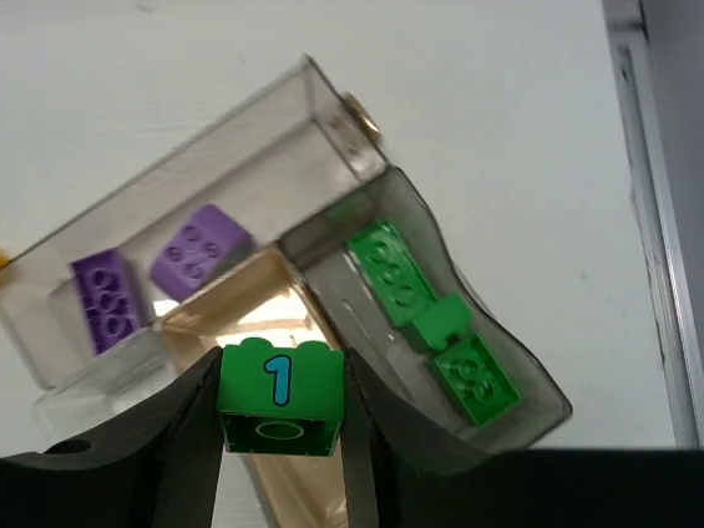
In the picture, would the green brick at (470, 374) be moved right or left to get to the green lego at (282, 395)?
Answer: left
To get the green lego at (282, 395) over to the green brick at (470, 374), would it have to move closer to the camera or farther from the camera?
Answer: farther
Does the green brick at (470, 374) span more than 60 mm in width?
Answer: no
